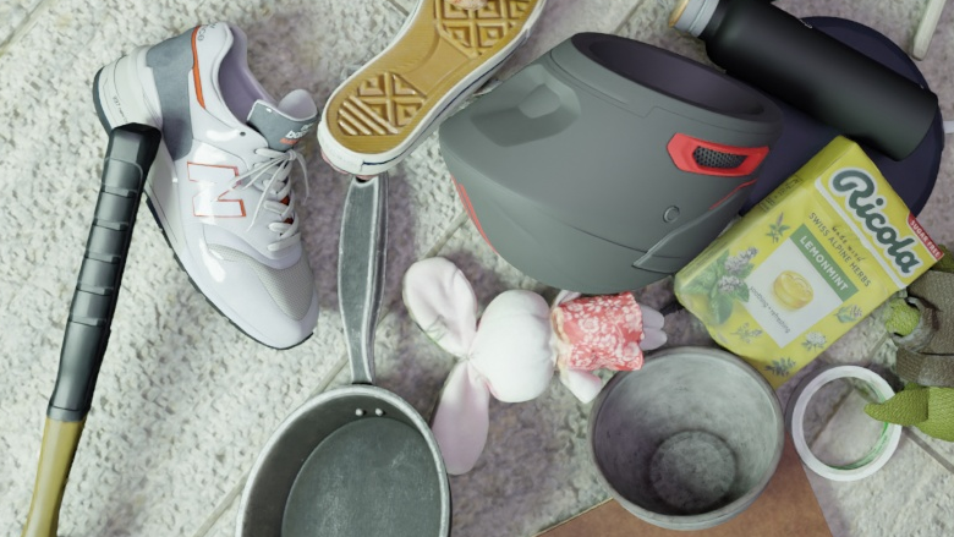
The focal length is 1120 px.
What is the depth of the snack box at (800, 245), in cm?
86.5
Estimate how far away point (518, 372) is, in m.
0.790
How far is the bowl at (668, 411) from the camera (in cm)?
84.2
